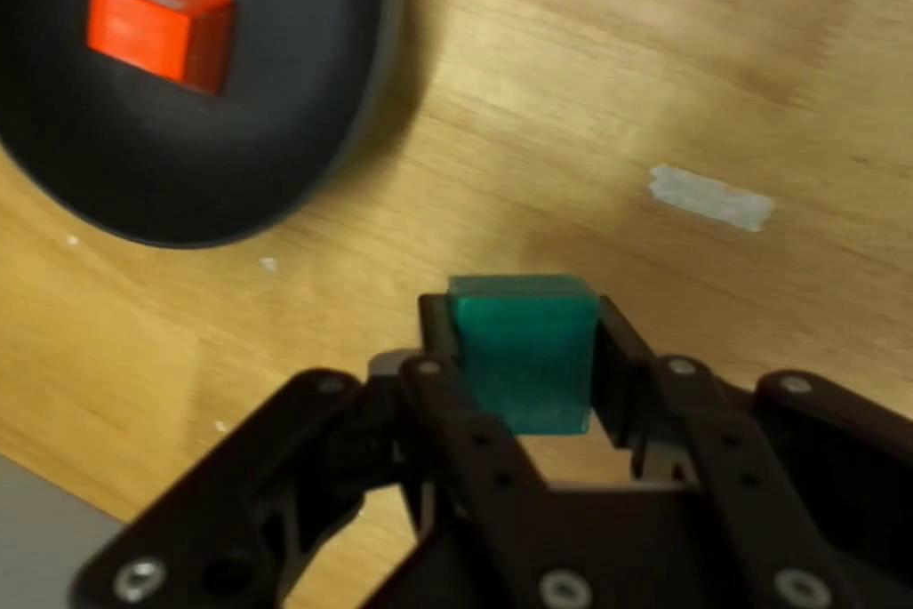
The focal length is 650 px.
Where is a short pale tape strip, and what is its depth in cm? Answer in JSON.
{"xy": [711, 199], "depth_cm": 22.9}
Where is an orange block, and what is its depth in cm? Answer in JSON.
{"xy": [143, 26], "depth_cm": 24.1}
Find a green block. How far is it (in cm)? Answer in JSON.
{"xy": [530, 361], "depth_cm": 15.2}
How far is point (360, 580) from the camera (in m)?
0.337
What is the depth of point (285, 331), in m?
0.304
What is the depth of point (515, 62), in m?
0.236
